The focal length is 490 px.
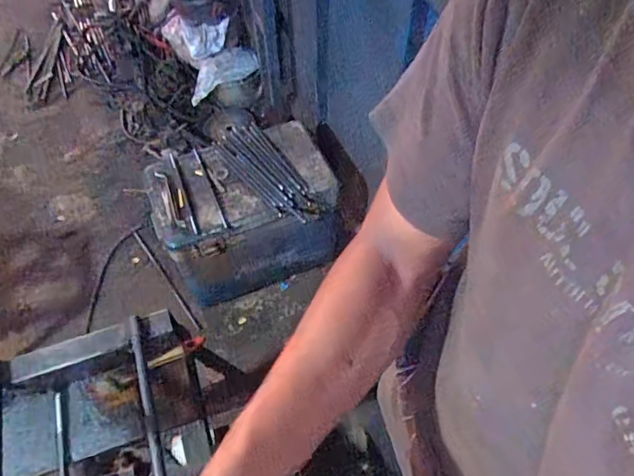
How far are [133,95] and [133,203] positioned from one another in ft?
1.799

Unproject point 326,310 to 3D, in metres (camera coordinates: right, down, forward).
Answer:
(0.007, 0.055, 0.371)

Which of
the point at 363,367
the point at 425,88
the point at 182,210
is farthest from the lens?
the point at 182,210

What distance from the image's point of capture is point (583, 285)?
244 mm

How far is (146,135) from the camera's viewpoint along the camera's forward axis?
190.6 centimetres

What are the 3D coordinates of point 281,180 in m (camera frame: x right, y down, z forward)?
(-0.095, -0.153, 1.311)

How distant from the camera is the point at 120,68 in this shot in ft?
7.576

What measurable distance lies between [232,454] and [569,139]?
10.17 inches

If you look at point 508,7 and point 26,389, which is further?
point 26,389

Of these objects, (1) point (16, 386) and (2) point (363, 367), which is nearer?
(2) point (363, 367)

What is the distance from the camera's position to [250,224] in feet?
4.230

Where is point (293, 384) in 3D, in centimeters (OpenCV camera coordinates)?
(-1.6, 10.0, 33.6)

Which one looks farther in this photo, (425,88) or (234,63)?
(234,63)

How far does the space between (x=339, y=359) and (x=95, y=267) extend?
4.999 feet

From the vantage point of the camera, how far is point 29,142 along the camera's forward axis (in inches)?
80.08

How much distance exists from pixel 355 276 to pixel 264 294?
1199 millimetres

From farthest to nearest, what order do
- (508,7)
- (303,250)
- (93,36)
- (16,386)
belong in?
(93,36) → (303,250) → (16,386) → (508,7)

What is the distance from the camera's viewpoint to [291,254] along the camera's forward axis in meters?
1.495

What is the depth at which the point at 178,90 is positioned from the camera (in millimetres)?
1963

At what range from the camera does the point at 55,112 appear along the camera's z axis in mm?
2054

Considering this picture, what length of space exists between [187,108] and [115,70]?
0.709m

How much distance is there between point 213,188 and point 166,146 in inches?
23.14

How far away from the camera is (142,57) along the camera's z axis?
6.744 ft
